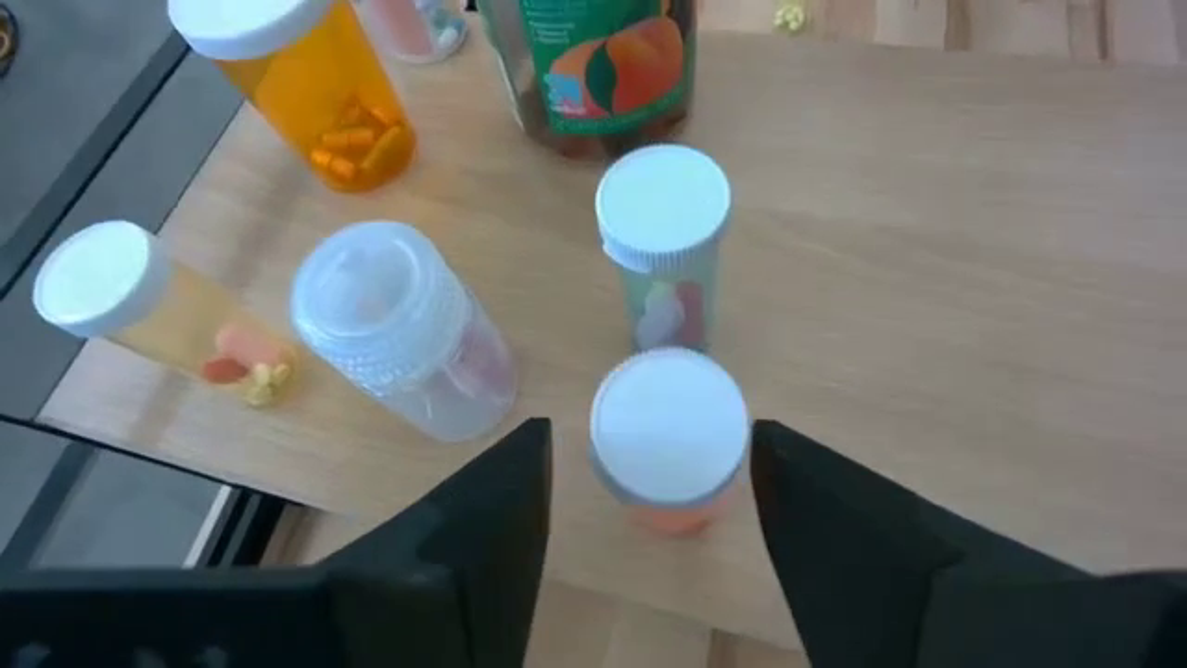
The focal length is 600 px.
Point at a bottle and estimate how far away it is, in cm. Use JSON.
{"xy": [670, 442], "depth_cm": 9.5}
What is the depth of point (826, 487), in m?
0.077
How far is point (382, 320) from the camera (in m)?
0.115
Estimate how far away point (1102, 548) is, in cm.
13.4
